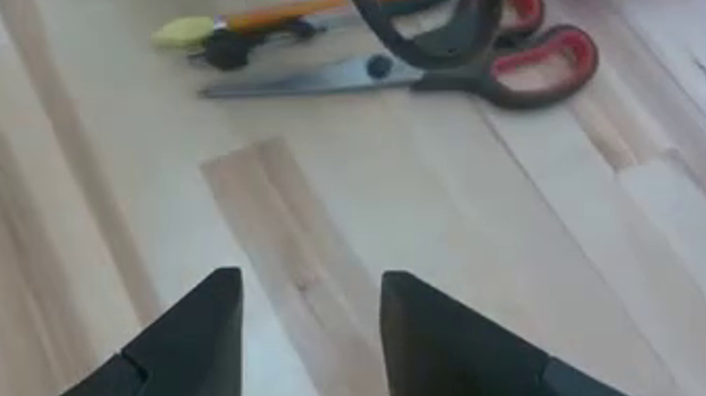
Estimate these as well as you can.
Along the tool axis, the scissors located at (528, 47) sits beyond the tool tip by 8.8 in.
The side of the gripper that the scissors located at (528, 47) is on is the right.
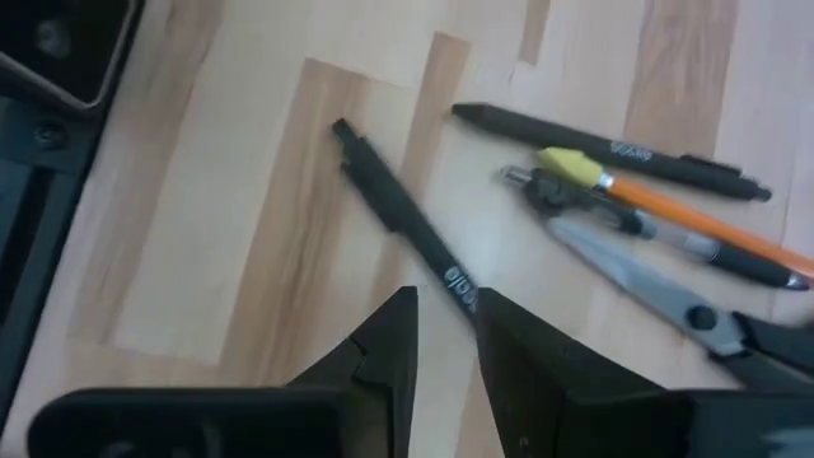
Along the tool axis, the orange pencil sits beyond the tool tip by 2.5 in.
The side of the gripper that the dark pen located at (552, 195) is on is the right.
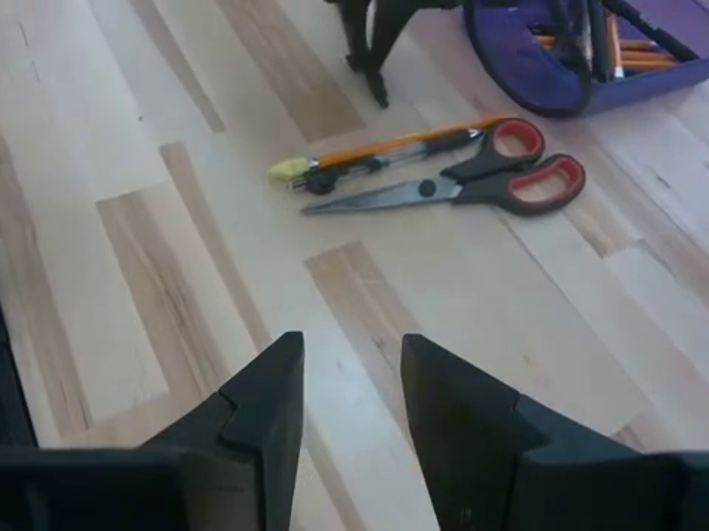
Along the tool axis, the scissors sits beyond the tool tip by 8.2 in.
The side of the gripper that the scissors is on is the right.
